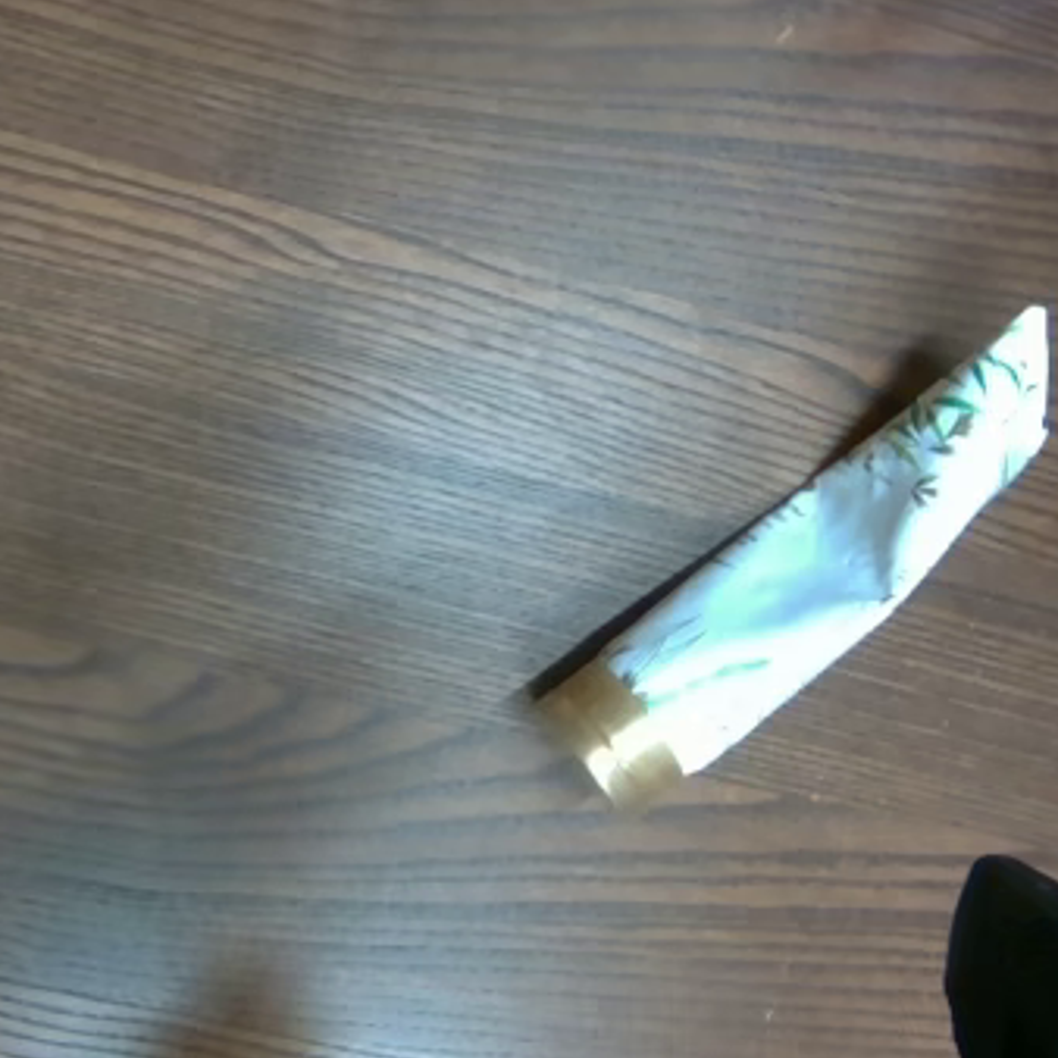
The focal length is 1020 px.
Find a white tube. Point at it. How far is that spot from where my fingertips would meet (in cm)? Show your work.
Where the fingertips would meet: at (390, 914), depth ≈ 9.5 cm
White tube: at (818, 571), depth ≈ 34.2 cm
Forward = object depth - fingertip depth = 34.2 - 9.5 = 24.7 cm
Right of the fingertips ≈ 14.2 cm
Down from the fingertips ≈ -2.8 cm
Total distance = √(forward² + right² + down²) = √(24.7² + 14.2² + (-2.8)²) = 28.6 cm
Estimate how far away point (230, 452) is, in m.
0.345
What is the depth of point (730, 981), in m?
0.370
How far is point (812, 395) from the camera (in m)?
0.363
